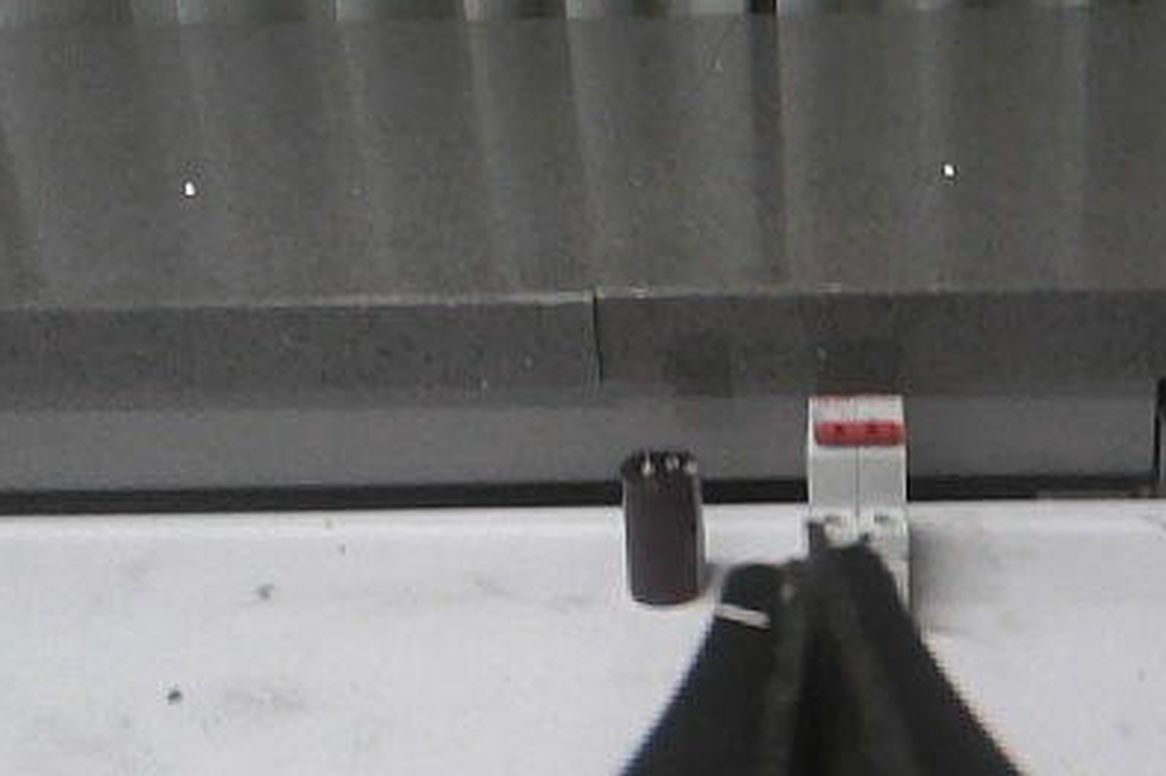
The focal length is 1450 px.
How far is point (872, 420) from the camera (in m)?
0.524
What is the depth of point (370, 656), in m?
0.521
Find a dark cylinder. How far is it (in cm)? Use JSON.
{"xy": [659, 479], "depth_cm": 53.0}
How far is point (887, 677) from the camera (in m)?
0.092
